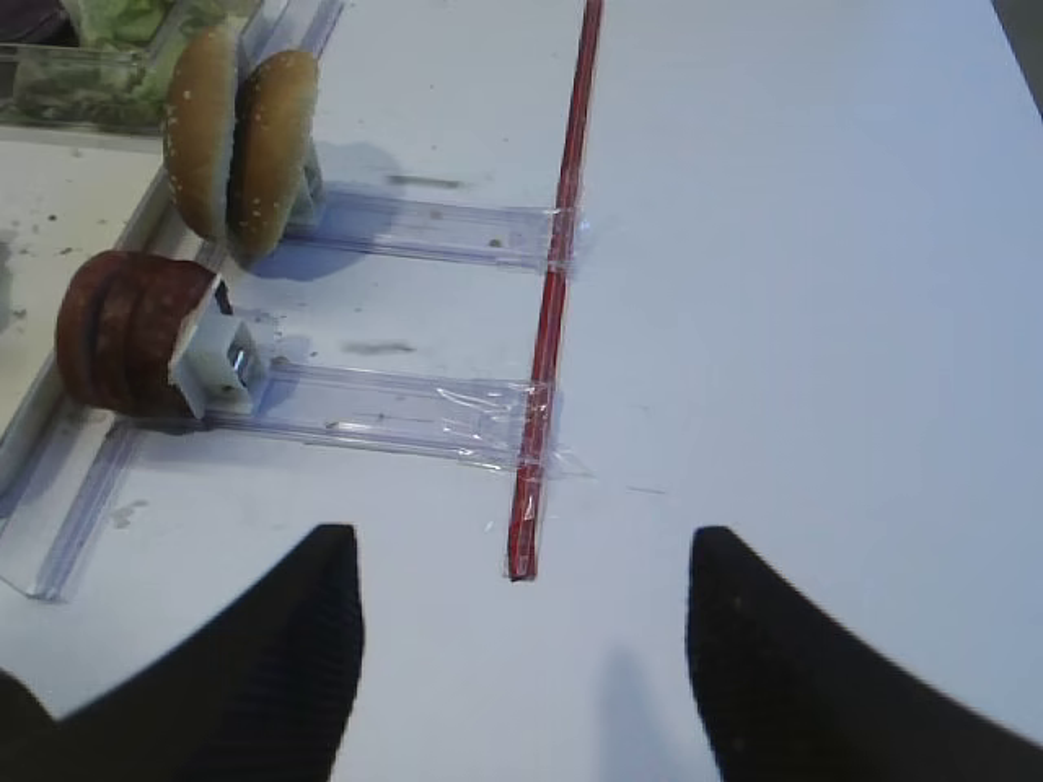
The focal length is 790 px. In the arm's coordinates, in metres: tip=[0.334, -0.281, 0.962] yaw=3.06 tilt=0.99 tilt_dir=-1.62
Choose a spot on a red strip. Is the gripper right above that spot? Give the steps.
Red strip: pixel (556, 285)
Where the gripper would land: (548, 769)
Offset right in the picture ≈ 0.008 m
Offset up in the picture ≈ 0.208 m
Picture right, in the arm's axes = (cos(yaw), sin(yaw)) = (cos(3.06), sin(3.06)) = (-0.997, 0.082)
Picture up, in the arm's axes = (-sin(yaw), cos(yaw)) = (-0.082, -0.997)
Move = offset right · picture right + offset up · picture up = 0.008 · (-0.997, 0.082) + 0.208 · (-0.082, -0.997) = (-0.025, -0.207) m
Goal = tip + move = (0.334, -0.281) + (-0.025, -0.207) = (0.309, -0.488) m
Distance to move = √((-0.025)² + (-0.207)²) = 0.209 m
Lined up (within 0.02 m)? 0.209 ≥ 0.02, so no
